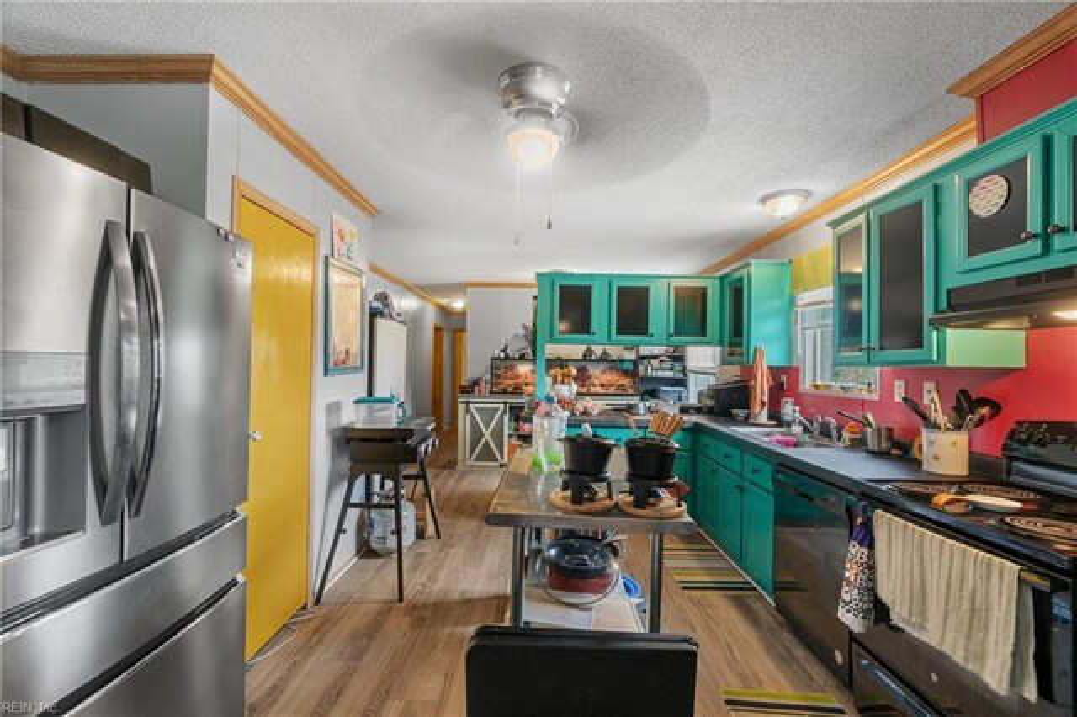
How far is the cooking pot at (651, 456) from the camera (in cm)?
132.0
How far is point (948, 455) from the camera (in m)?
1.980
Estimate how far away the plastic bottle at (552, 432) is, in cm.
207.4
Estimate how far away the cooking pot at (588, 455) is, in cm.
135.4
